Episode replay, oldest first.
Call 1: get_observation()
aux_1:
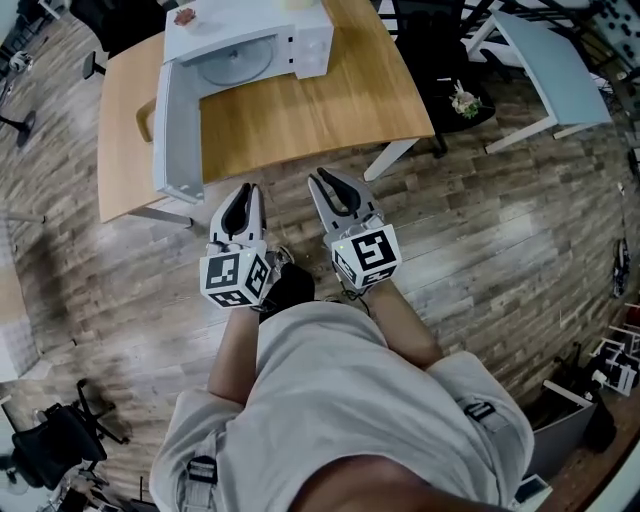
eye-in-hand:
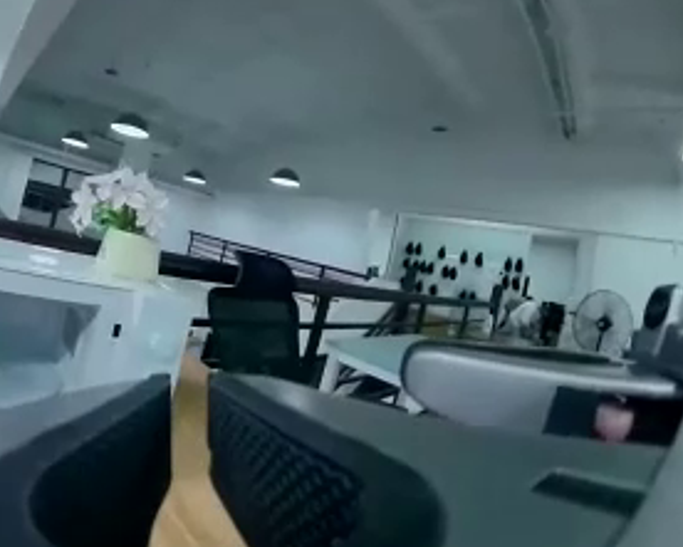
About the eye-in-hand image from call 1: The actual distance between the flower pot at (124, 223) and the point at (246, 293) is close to 74 centimetres.
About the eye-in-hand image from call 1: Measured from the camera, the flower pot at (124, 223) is 52 centimetres away.
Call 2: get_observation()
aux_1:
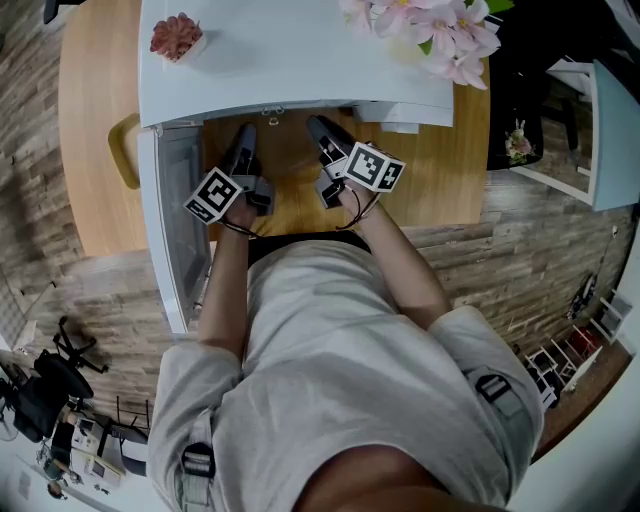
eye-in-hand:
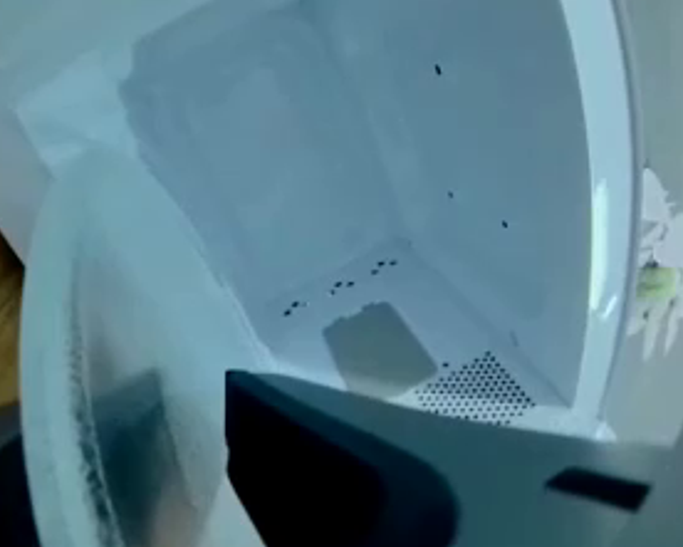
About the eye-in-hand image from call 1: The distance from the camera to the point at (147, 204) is 49 centimetres.
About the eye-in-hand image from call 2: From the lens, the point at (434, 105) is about 25 centimetres away.
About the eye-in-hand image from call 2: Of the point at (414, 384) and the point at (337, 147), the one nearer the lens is the point at (414, 384).
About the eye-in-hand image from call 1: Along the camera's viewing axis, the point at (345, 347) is 185 centimetres out.
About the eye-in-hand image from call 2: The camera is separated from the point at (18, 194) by 8 centimetres.
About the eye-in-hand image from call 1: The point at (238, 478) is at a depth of 10 centimetres.
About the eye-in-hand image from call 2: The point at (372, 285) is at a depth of 40 centimetres.
